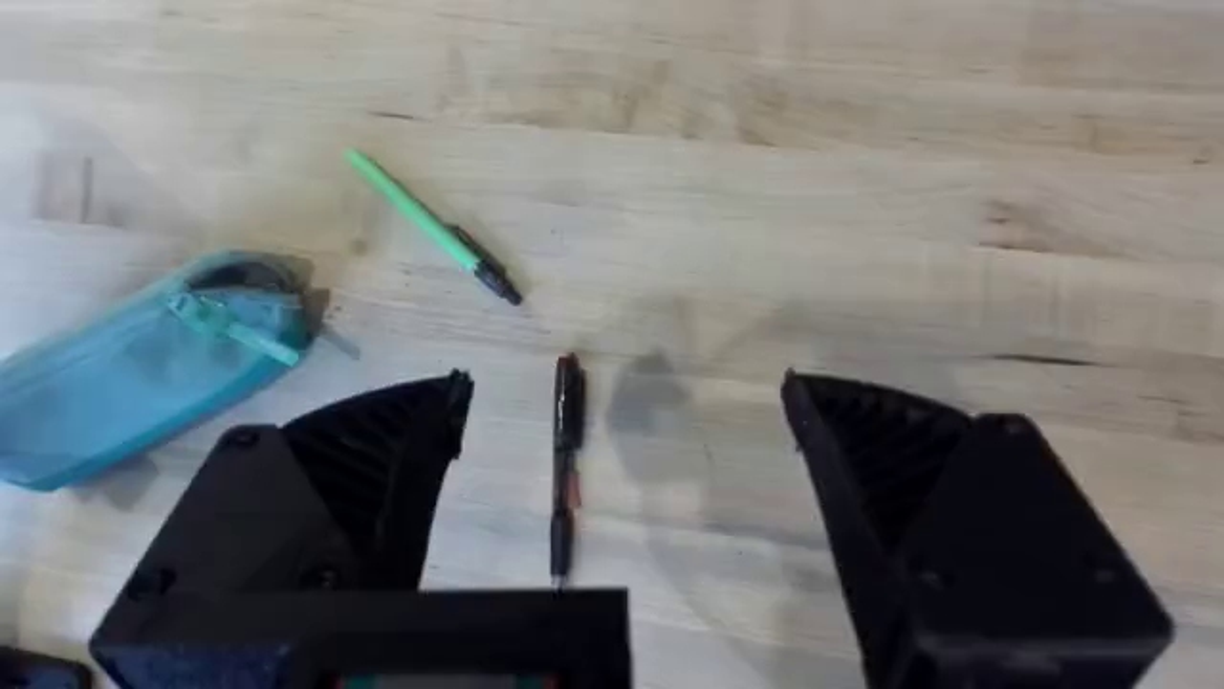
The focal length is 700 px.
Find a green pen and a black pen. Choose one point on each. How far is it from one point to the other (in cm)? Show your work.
Green pen: at (444, 232), depth ≈ 42.7 cm
Black pen: at (570, 385), depth ≈ 41.3 cm
Difference across the image ≈ 12.1 cm
Depth difference = 42.7 - 41.3 = 1.4 cm
Distance = √(difference across the image² + depth difference²) = √(12.1² + 1.4²) = 12.2 cm
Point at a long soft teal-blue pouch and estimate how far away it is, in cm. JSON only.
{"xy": [121, 381], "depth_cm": 38.7}
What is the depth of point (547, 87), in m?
0.427
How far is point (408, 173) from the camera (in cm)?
43.9
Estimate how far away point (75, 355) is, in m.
0.367
